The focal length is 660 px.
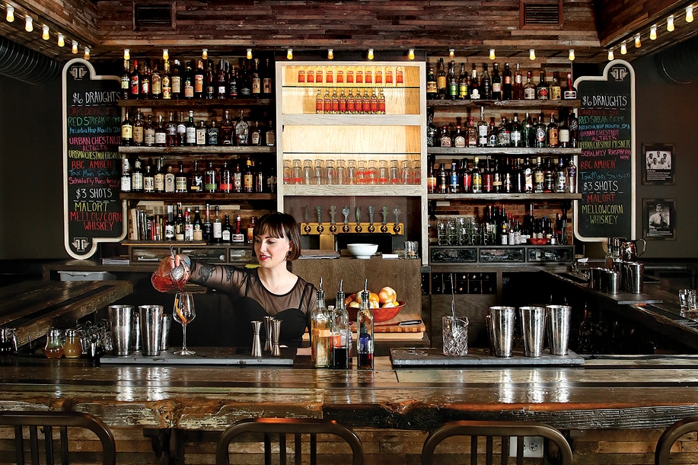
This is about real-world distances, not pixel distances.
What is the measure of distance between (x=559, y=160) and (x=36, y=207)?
498cm

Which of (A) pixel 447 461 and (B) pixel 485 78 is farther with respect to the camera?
(B) pixel 485 78

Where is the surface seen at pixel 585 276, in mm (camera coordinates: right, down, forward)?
(1720, 321, 4840)

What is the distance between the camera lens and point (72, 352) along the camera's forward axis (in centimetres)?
230

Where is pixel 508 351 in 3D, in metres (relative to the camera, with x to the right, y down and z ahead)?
(0.53, 0.39, 2.21)

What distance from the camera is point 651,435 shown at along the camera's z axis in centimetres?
205

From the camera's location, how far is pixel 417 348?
237 centimetres

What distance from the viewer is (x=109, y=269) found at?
579 centimetres

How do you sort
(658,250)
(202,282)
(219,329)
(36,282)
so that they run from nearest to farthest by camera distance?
(202,282) < (36,282) < (219,329) < (658,250)

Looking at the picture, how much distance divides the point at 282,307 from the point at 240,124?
3.21m

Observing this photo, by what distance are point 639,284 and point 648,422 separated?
8.25ft

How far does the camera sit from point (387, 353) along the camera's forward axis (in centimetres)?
263

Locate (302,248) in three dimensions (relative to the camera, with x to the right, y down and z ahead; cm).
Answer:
(-43, 15, 616)

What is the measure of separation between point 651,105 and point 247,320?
16.6 ft

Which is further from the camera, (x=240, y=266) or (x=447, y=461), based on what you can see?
(x=240, y=266)

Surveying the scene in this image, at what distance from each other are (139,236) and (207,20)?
203cm

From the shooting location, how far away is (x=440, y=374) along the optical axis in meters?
2.10

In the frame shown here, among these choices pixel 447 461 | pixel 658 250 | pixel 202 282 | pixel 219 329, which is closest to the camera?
pixel 447 461

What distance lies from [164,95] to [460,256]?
9.78 feet

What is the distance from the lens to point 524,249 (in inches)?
236

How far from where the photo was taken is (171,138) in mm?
5940

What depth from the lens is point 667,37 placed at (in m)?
5.57

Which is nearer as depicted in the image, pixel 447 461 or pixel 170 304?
pixel 447 461
